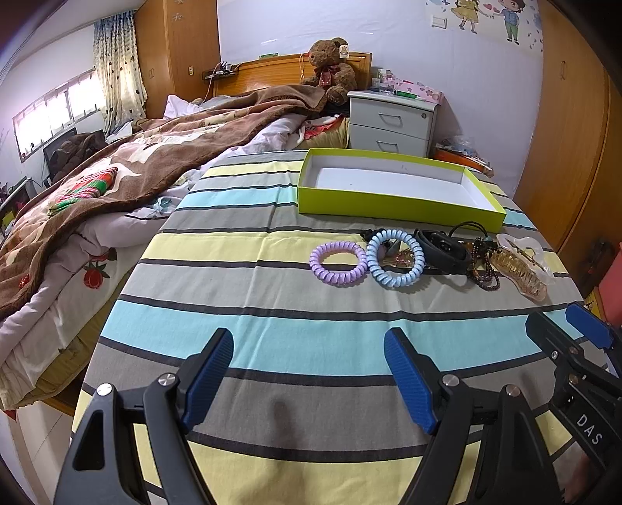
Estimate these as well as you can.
Checking: how far is the lime-green tray at (389, 204) from my camera right now (centimeters)? Answer: 25 centimetres.
Tell me the distance between the striped sheet at (241, 338) and the spot at (412, 292). (Unit: centimeters) Answer: 15 centimetres.
Q: distance between the spot at (252, 385) and the lime-green tray at (389, 204) (centimeters)? Answer: 23 centimetres.
What depth would a depth sensor at the camera report for the striped sheet at (241, 338) (centimeters)? Answer: 17 centimetres.
From this vantage point, how far off is the spot at (194, 329) (centimeters)? Answer: 17 centimetres.
How far do you reckon the spot at (289, 457) is from the spot at (194, 329) (centimeters)? Answer: 12 centimetres.
Please report the distance between the lens and the spot at (322, 470). (Unit: centimeters) Answer: 10 centimetres.
Is the spot at (149, 97) in excess of 100 centimetres from the lens? (Y/N) Answer: Y.
